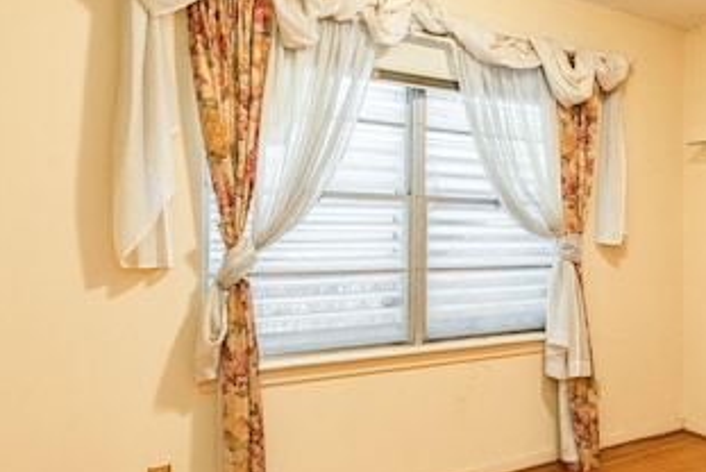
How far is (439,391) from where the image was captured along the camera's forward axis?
3.06 meters

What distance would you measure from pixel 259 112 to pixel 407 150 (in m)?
0.73

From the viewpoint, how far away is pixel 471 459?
313 centimetres

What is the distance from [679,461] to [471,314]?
138 centimetres

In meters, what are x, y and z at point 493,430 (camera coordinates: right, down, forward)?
(0.69, 0.94, 3.18)

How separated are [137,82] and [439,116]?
4.20 feet

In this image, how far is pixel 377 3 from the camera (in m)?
2.81

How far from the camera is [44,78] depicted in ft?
8.00

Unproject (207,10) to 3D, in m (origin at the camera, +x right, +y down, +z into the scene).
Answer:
(-0.48, -0.80, 2.55)

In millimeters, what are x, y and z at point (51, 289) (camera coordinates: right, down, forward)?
(-941, 174, 2446)

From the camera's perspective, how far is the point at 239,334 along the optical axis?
2558mm

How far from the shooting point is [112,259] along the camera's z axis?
2.51 metres

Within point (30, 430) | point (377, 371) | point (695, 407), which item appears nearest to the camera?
point (30, 430)

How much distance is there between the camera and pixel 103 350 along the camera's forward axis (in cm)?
250

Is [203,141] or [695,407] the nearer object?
[203,141]

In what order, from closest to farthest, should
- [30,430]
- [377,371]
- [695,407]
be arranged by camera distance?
[30,430] → [377,371] → [695,407]

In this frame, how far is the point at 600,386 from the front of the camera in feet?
11.3

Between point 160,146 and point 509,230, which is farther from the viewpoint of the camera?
point 509,230

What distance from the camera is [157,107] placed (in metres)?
2.46

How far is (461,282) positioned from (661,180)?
57.3 inches

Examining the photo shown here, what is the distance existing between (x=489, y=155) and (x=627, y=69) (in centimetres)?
105

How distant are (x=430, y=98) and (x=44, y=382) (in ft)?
6.04

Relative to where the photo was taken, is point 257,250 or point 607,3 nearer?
point 257,250
